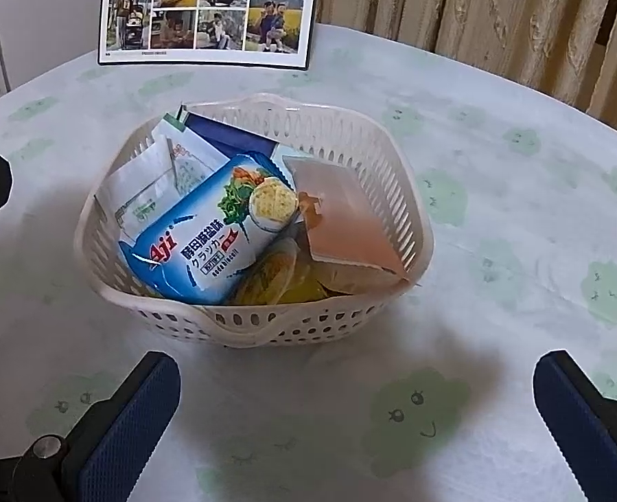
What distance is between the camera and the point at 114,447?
7.4 centimetres

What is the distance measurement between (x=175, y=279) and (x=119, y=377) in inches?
2.93

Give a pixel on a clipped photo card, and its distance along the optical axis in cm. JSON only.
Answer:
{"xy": [208, 14], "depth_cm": 45.5}

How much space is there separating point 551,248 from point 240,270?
24.1cm

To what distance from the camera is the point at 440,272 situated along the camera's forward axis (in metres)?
0.267

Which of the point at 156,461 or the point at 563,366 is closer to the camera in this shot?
the point at 563,366

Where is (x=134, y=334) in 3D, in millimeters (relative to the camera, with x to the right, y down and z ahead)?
(-99, 47, 221)

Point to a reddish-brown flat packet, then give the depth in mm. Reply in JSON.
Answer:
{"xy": [353, 220], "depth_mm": 174}

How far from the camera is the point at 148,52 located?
47.9 centimetres

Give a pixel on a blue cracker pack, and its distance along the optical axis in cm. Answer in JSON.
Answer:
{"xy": [212, 233], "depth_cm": 19.0}

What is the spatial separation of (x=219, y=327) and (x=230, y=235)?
0.183 ft

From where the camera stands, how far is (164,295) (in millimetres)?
179

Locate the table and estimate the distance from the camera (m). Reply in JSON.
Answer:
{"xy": [531, 261], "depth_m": 0.279}

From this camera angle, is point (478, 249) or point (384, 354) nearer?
point (384, 354)

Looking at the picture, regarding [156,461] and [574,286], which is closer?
[156,461]

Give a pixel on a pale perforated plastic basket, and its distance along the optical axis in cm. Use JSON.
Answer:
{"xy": [250, 316], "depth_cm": 15.6}

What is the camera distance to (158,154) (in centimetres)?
22.2

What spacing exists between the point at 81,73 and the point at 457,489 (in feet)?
1.933

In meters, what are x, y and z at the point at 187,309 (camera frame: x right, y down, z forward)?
(-0.045, 0.021, 0.149)

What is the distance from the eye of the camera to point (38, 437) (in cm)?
17.0

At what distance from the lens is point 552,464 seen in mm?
172

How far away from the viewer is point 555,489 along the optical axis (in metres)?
0.162
